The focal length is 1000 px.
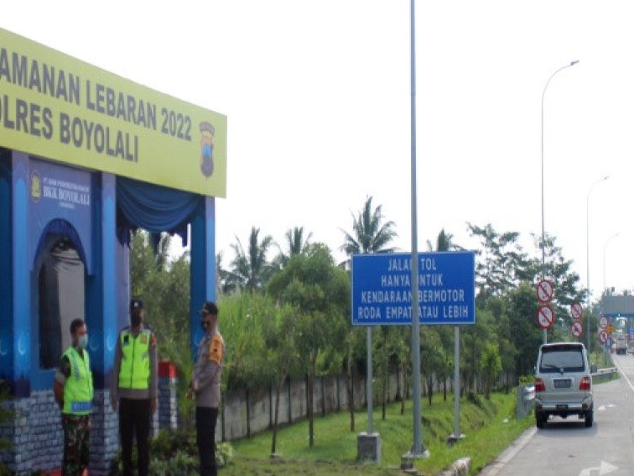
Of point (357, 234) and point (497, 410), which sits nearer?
point (497, 410)

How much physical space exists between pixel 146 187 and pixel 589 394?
1543 cm

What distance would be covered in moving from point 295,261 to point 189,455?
36.1ft

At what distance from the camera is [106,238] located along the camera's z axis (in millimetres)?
11716

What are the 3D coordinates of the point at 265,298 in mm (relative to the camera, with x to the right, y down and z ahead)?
(-1206, 1412, 23233)

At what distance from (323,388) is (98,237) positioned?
22706 millimetres

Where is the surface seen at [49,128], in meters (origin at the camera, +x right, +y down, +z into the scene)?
(-2.91, -1.18, 10.73)

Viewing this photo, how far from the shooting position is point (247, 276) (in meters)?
51.2

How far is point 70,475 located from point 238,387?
55.6 ft

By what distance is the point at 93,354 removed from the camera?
11.7 m

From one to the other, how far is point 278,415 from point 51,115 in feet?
64.1

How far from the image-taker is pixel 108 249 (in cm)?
1174

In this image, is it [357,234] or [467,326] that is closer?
[467,326]

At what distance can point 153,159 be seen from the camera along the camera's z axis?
12.7m

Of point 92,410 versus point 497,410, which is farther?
point 497,410

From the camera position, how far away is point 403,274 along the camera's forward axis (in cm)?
1746

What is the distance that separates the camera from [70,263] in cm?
1266

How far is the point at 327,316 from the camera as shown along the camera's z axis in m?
23.1

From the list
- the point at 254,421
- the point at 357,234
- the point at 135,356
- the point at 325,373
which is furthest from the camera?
the point at 357,234

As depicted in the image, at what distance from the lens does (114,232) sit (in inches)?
468

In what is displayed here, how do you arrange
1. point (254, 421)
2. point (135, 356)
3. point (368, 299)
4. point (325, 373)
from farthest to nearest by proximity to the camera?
point (325, 373), point (254, 421), point (368, 299), point (135, 356)

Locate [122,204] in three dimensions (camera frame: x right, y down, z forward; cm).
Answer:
(-247, -43, 1262)

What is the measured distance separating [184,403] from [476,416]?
26.0 metres
